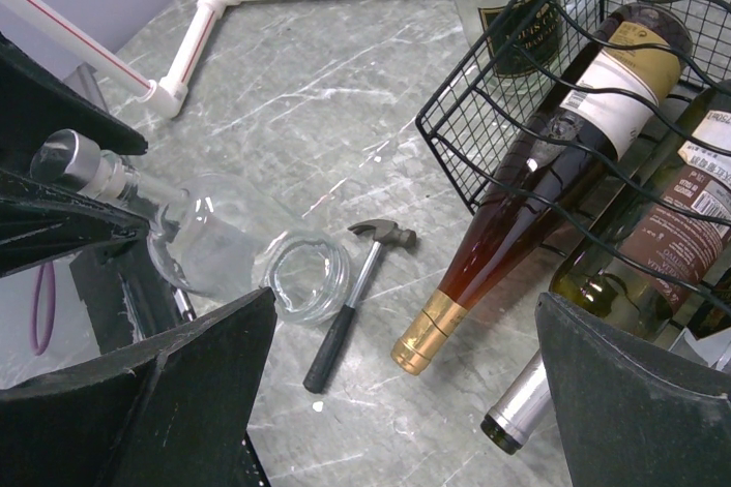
Q1. how much distance between gripper fingers and the small hammer @ x=388, y=235
Answer in metres.
A1. It's 0.264m.

Q2. Check whether the silver cap @ x=65, y=162 sits less than 0.4m away from the jaw tips. Return a boolean.
A2. True

Q3. Please say if the gold foil cap @ x=440, y=315 is on the left or right of the tool.
A3. Hmm, right.

Q4. What advance is still needed to bring the fingertips level with the gold foil cap @ x=440, y=315? Answer in metres.
A4. Something like 0.091m.

